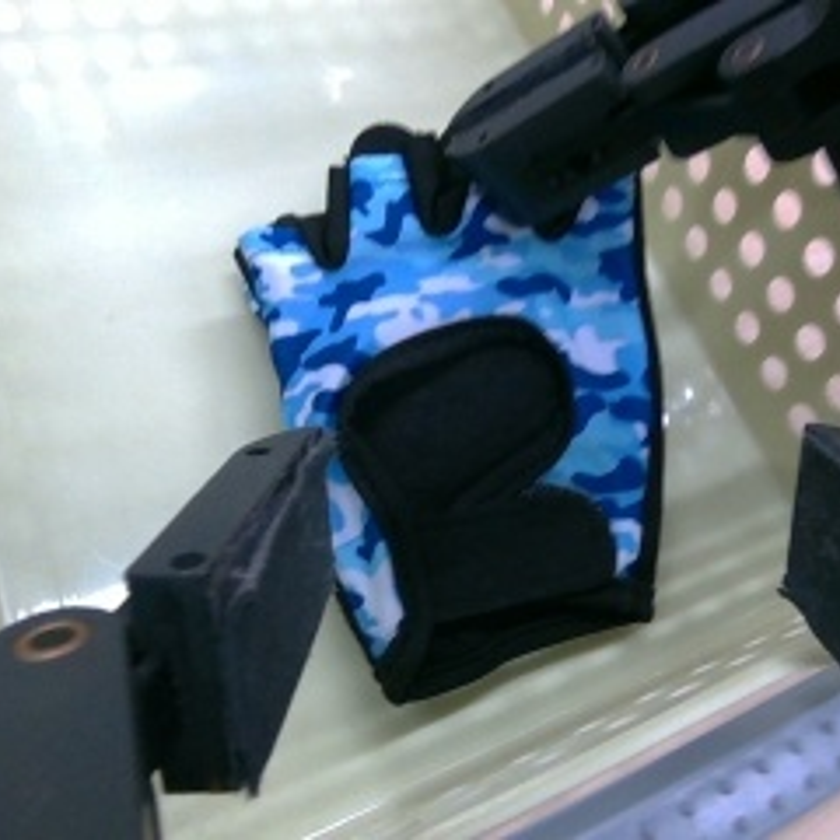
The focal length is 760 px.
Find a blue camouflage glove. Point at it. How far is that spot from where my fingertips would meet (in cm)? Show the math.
Where the fingertips would meet: at (568, 470), depth ≈ 11.4 cm
Blue camouflage glove: at (460, 330), depth ≈ 16.8 cm
Forward = object depth − fingertip depth = 16.8 − 11.4 = 5.4 cm
Right of the fingertips ≈ -1.9 cm
Down from the fingertips ≈ -2.7 cm
Total distance = √(forward² + right² + down²) = √(5.4² + (-1.9)² + (-2.7)²) = 6.3 cm
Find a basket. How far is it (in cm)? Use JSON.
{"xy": [33, 152], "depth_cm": 20.3}
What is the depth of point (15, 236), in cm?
19.1
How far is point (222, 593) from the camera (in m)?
0.07
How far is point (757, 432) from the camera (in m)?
0.22
